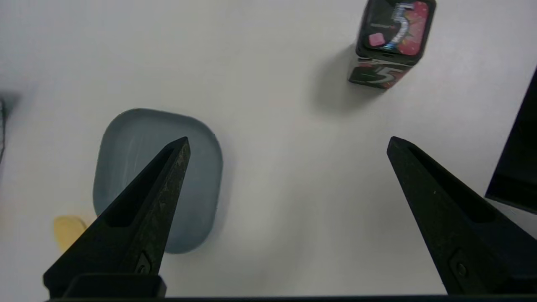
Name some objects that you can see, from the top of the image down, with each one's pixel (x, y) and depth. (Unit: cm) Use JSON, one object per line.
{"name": "black box", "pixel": [392, 37], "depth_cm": 16.8}
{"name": "gray plastic tray", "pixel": [131, 140], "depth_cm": 28.6}
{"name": "yellow object", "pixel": [67, 229], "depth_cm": 29.7}

